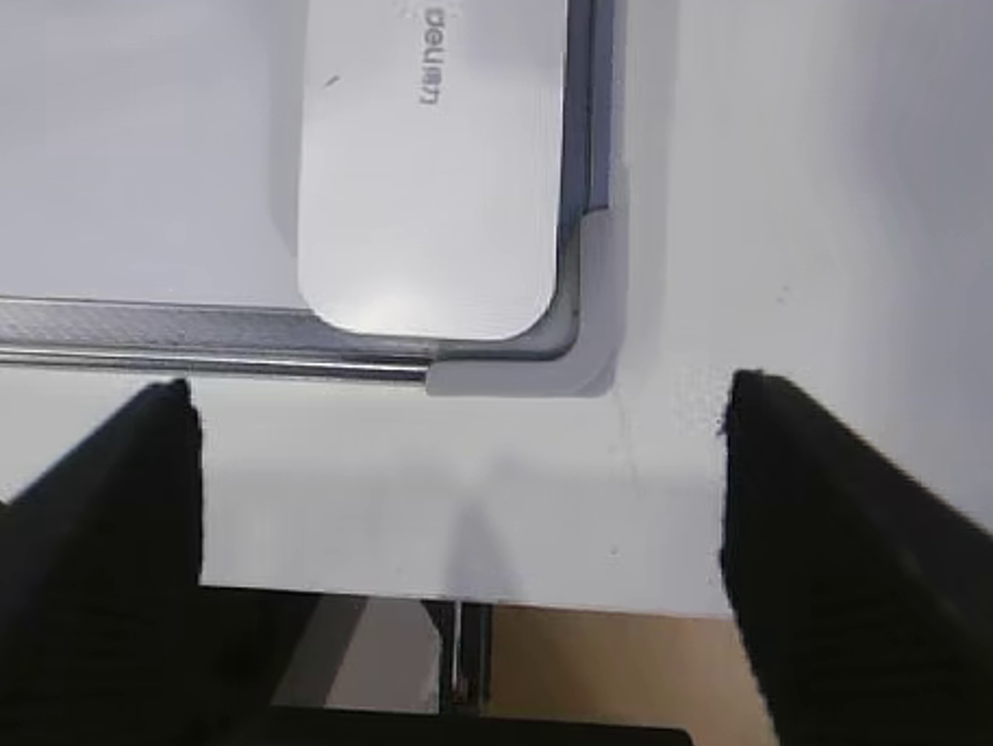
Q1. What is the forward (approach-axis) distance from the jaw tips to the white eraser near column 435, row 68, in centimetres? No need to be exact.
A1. 14

